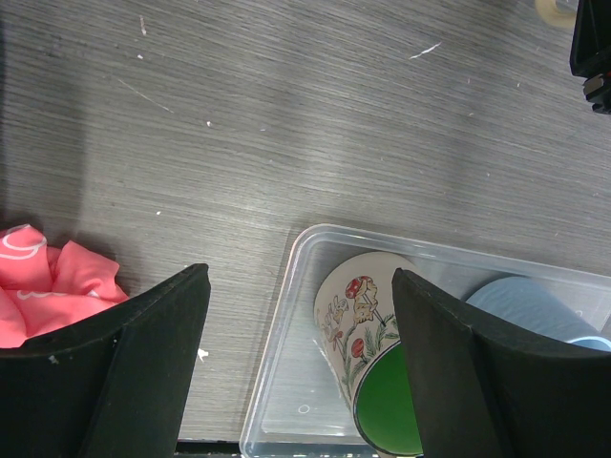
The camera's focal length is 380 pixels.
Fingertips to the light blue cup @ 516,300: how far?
252 mm
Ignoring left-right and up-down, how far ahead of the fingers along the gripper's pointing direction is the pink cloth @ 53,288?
42 mm
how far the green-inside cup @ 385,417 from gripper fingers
146 mm
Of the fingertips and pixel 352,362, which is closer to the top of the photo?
the fingertips
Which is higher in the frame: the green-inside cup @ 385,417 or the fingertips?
the fingertips
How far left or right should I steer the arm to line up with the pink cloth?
left 163 mm
